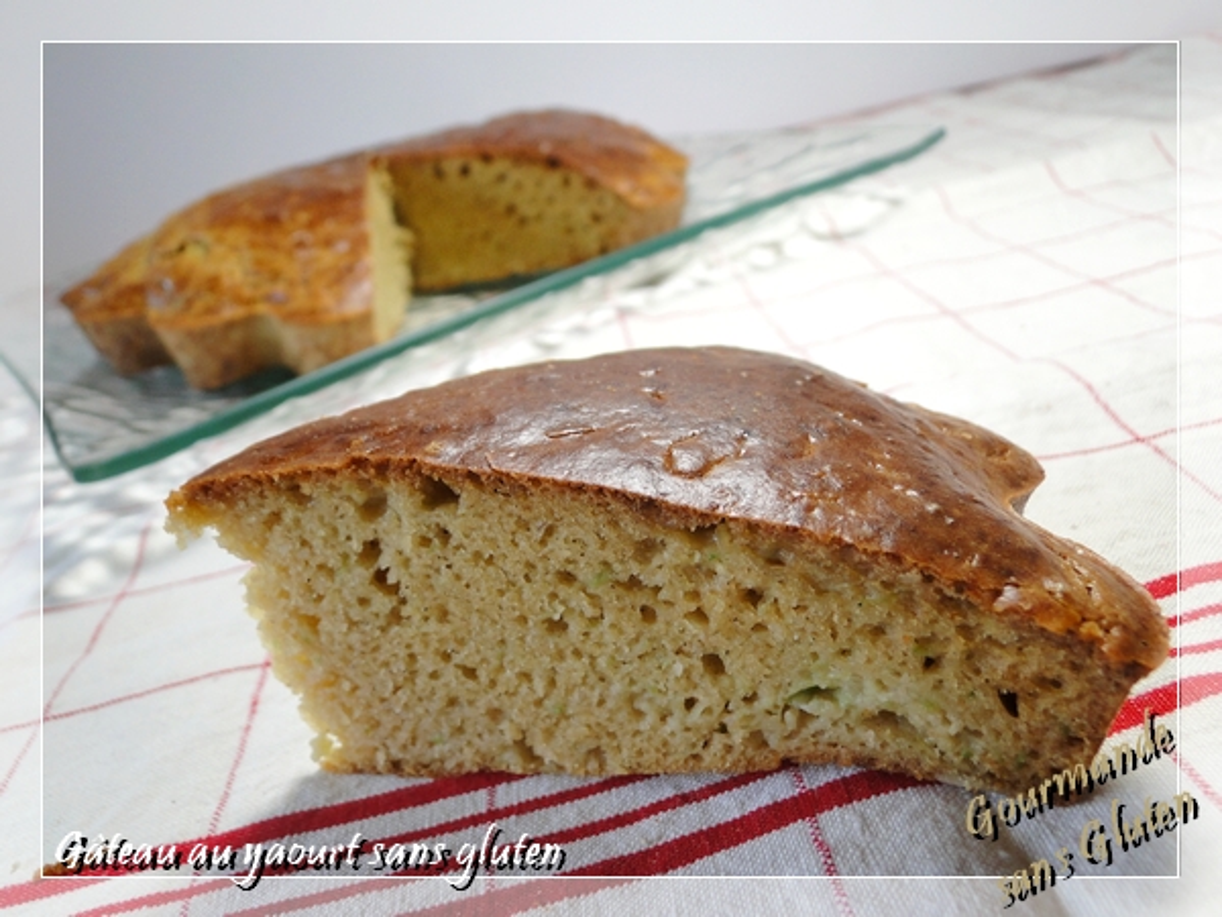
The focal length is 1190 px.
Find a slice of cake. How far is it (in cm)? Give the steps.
Position in the image: (673, 577)
Edges: (176, 528), (1161, 626)
Apparent size = √((1161 - 176)² + (626 - 528)²) = 990 px
True size ≈ 12.7 cm
Distance = focal length · true size / apparent size = 1190 · 12.7 / 990 = 15.3 cm
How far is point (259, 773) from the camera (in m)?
0.17
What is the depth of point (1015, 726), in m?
0.14
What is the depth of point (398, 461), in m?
0.15
